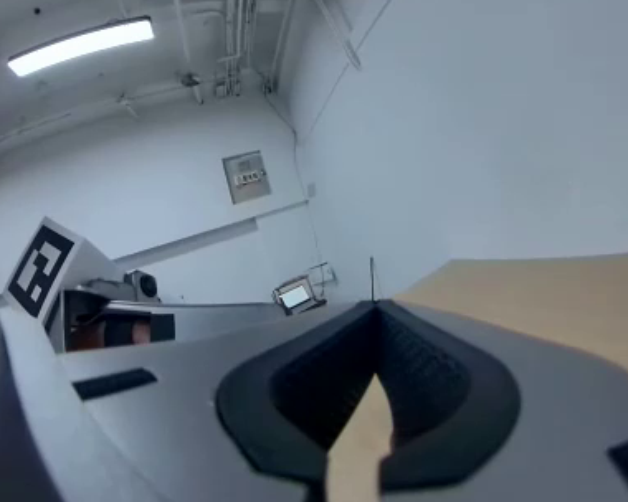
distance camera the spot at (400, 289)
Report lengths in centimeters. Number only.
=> 180.6
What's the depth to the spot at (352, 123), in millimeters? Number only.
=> 1517
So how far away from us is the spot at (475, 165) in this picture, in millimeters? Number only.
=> 804
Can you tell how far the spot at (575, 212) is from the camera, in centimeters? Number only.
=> 50.3
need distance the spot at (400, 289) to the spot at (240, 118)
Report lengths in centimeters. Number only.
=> 260.1
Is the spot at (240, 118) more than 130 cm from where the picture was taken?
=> yes
